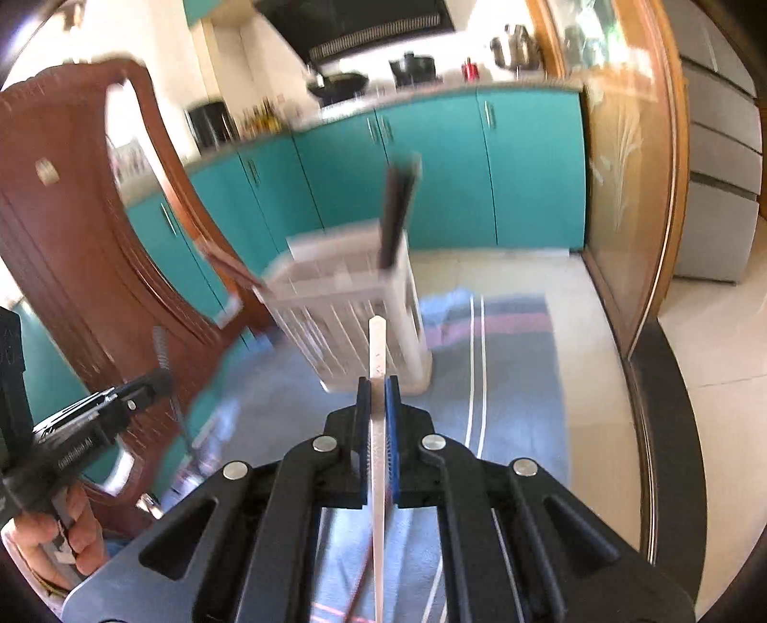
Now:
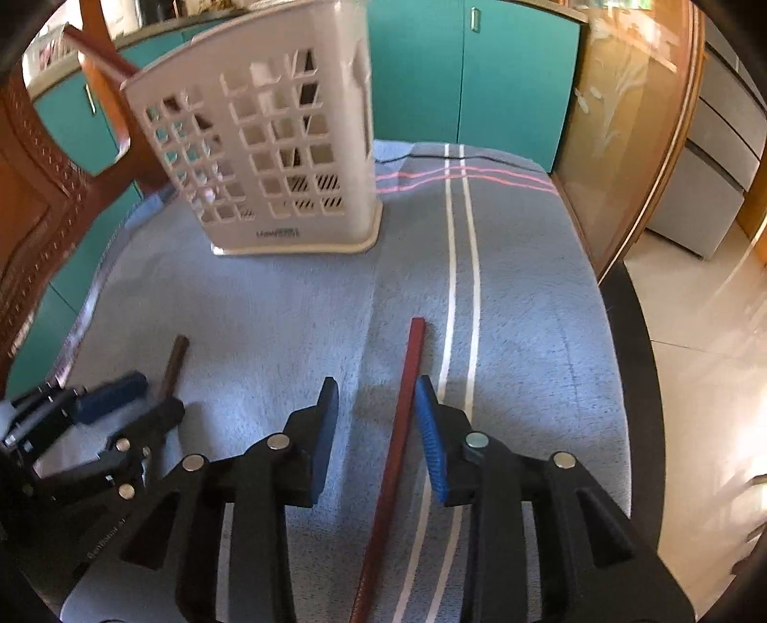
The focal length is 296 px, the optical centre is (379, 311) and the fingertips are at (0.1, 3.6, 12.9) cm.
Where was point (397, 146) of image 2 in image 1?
[439, 302]
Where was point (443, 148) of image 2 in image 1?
[470, 304]
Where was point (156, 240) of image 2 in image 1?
[276, 376]
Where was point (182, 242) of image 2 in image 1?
[298, 379]
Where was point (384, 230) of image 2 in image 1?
[434, 376]
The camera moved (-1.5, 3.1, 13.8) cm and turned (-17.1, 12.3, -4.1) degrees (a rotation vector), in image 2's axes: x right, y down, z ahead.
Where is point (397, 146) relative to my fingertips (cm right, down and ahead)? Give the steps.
In image 1: (439, 302)
Lens distortion: too large to triangulate
Estimated depth ≈ 24.6 cm
Right of the camera ≈ 1.7 cm
Down from the camera ≈ -15.4 cm
Offset = (right, down, depth) - fingertips = (1.7, -15.4, 24.6) - (0.1, 3.6, 12.9) = (1.6, -19.0, 11.7) cm
Would closing now pinch that exact spot? no
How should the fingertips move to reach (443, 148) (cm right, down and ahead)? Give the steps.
In image 1: (470, 304)
Lens distortion: too large to triangulate
Estimated depth ≈ 23.5 cm
Right of the camera ≈ 5.8 cm
Down from the camera ≈ -14.8 cm
Offset = (right, down, depth) - fingertips = (5.8, -14.8, 23.5) - (0.1, 3.6, 12.9) = (5.7, -18.4, 10.6) cm
Would closing now pinch that exact spot? no
